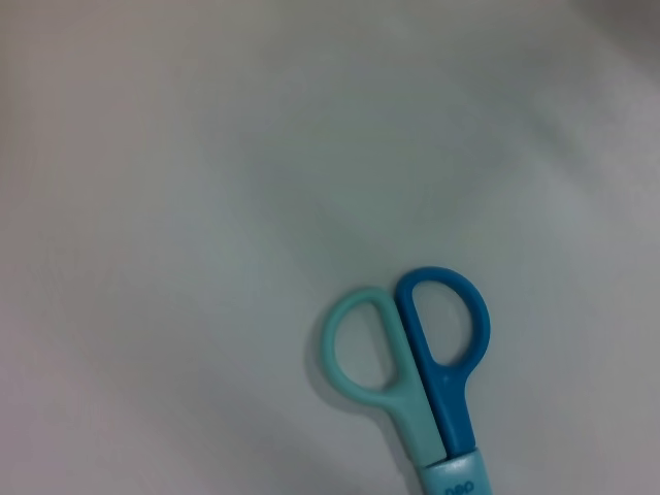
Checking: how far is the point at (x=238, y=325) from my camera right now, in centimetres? Looks like 18.7cm.
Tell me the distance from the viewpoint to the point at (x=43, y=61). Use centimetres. Maybe 18.9cm.
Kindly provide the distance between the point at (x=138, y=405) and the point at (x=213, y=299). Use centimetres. Around 3.6cm, point to point.
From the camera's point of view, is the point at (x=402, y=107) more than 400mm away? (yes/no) No
